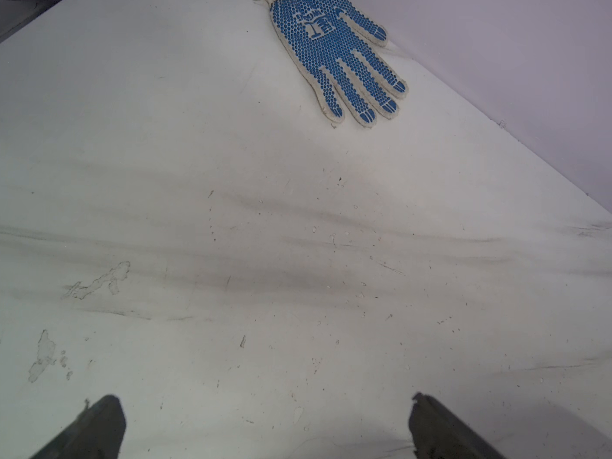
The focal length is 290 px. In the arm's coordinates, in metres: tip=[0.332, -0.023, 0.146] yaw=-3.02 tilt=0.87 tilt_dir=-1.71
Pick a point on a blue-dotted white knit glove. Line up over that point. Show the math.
Blue-dotted white knit glove: at (317, 22)
Going straight down, the gripper lands at: (218, 386)
Gap right in the image ≈ 0.089 m
Gap up in the image ≈ 0.365 m
Image right, in the arm's axes = (cos(yaw), sin(yaw)) = (cos(-3.02), sin(-3.02)) = (-0.993, -0.121)
Image up, in the arm's axes = (-sin(yaw), cos(yaw)) = (0.121, -0.993)
Move = gap right * image right + gap up * image up = 0.089 * (-0.993, -0.121) + 0.365 * (0.121, -0.993) = (-0.044, -0.373) m
New position = tip + move = (0.332, -0.023) + (-0.044, -0.373) = (0.288, -0.396) m
Length of the move = sqrt((-0.044)^2 + (-0.373)^2) = 0.376 m
Lined up before the move (within 0.02 m)? 0.376 >= 0.02, so no
